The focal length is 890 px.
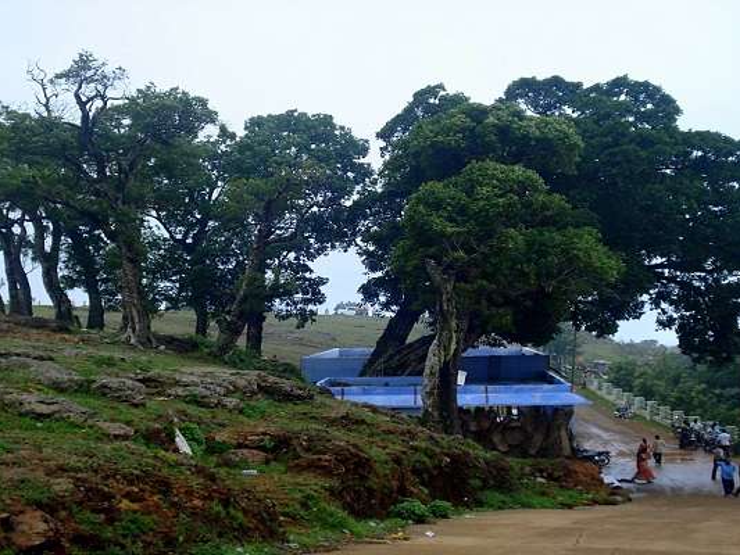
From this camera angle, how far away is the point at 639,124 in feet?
118

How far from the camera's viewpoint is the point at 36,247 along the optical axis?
35073 mm

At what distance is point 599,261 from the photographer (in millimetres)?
26751

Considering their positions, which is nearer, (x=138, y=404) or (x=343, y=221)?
(x=138, y=404)

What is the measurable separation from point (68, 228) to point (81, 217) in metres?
1.84

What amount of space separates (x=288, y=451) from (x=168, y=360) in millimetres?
11037

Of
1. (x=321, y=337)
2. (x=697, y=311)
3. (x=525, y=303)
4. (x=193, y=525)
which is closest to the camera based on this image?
(x=193, y=525)

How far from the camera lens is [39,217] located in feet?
113

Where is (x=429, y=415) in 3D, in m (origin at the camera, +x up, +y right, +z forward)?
(-4.28, 1.84, 27.57)

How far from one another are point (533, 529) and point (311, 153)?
24.2 metres

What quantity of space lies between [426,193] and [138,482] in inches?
697

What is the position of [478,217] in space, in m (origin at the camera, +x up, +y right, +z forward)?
(1.83, 3.27, 26.96)

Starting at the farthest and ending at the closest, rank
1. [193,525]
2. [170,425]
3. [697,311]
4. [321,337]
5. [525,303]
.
[321,337] > [697,311] > [525,303] > [170,425] > [193,525]

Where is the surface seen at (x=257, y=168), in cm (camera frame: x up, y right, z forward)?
(440, -454, 3561)

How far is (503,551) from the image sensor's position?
12.1 m

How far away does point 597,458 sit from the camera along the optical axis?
1412 inches

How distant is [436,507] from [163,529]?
25.4ft

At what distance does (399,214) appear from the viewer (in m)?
36.3

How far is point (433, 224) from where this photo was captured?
2666 centimetres

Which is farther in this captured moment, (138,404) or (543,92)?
(543,92)

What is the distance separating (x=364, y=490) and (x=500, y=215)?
13.0 m

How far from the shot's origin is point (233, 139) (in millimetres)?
37459
